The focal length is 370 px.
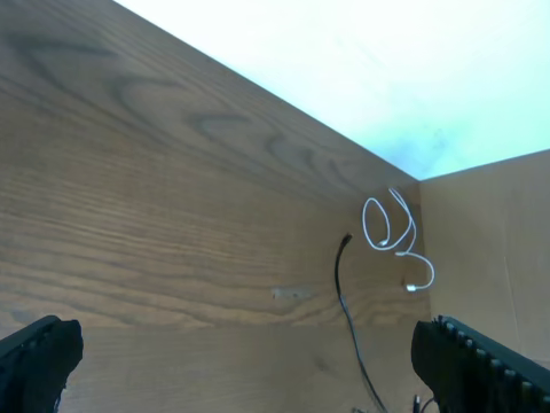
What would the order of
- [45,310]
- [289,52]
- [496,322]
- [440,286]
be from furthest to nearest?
[440,286], [496,322], [289,52], [45,310]

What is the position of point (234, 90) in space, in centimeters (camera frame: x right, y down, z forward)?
(-5.9, -16.7, 53.1)

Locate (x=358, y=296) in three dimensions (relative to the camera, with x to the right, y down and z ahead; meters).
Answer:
(0.147, 0.161, 0.676)

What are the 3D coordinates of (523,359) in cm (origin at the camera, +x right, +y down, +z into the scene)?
(4.7, 2.9, 7.3)

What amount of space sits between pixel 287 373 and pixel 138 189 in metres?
0.317

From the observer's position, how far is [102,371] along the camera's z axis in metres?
0.331

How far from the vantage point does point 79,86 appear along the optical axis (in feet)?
1.182

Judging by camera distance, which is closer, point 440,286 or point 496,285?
point 496,285

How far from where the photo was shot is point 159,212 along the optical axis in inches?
15.96

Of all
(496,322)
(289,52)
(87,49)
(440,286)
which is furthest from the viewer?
(440,286)

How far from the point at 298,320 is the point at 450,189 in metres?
0.580

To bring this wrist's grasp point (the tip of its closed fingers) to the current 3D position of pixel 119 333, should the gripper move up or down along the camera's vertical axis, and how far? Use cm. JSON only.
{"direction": "down", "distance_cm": 8.9}

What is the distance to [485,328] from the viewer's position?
0.813m

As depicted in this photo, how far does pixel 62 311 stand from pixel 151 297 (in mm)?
88

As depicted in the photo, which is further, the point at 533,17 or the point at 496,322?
the point at 496,322

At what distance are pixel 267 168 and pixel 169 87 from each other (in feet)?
0.601

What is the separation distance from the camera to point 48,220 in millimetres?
319

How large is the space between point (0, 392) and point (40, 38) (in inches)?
15.08

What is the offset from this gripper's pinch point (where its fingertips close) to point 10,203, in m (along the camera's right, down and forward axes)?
(-0.216, -0.036, 0.204)

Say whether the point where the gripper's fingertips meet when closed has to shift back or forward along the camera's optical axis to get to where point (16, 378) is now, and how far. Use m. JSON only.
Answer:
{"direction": "back", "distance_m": 0.030}

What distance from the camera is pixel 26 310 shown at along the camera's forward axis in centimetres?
29.4

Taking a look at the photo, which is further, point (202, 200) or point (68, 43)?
point (202, 200)

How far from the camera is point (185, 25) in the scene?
0.454 metres

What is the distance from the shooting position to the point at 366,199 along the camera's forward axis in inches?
29.99

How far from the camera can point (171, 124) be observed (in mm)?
437

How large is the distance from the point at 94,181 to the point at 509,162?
33.58 inches

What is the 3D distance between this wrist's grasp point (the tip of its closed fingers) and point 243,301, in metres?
0.389
